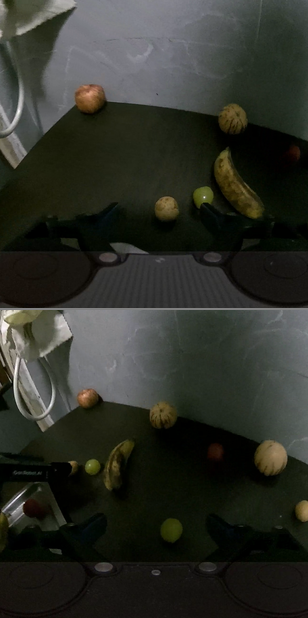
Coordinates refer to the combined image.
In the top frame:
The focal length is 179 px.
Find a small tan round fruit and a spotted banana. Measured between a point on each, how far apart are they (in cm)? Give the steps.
Small tan round fruit: at (167, 208), depth ≈ 17.8 cm
Spotted banana: at (235, 186), depth ≈ 19.3 cm
Gap in the image plane ≈ 8.2 cm
Depth gap = 19.3 - 17.8 = 1.5 cm
Straight-line distance = sqrt(gap in the image plane^2 + depth gap^2) = sqrt(8.2^2 + 1.5^2) = 8.3 cm
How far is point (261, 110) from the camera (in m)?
0.304
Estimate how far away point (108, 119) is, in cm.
32.9
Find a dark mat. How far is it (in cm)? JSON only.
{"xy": [122, 152], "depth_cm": 26.9}
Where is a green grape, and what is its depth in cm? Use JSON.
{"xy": [203, 195], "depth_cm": 19.3}
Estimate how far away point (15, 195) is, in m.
0.206
